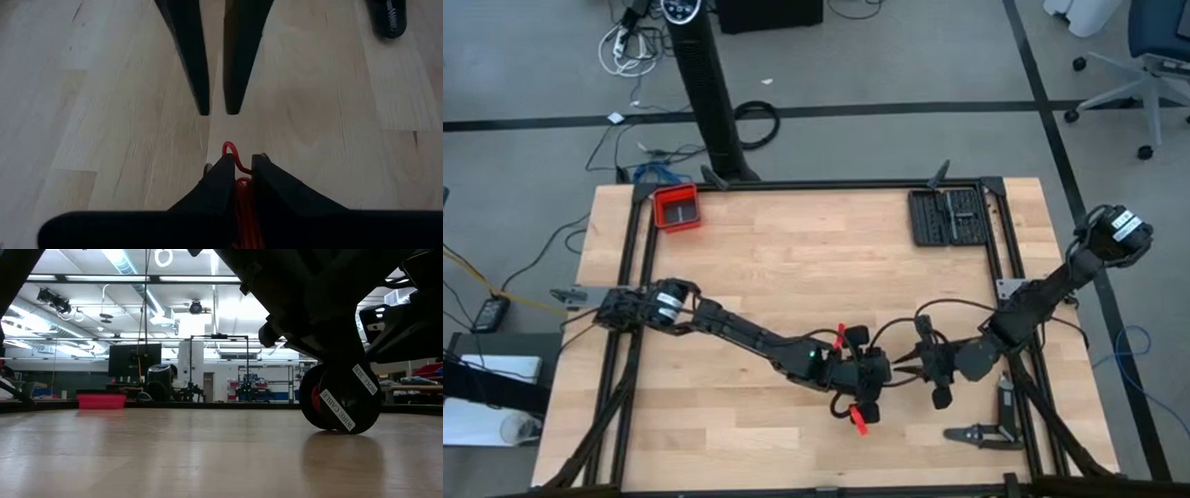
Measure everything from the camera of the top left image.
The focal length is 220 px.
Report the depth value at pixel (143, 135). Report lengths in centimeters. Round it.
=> It's roughly 19 cm from the lens.
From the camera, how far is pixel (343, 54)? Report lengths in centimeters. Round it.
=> Roughly 20 cm.
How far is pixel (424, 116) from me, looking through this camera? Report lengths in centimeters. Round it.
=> It's 17 cm away.
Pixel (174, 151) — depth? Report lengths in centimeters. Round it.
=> 18 cm, roughly.
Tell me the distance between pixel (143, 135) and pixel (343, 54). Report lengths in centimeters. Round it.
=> ~19 cm
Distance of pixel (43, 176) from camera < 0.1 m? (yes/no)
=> no
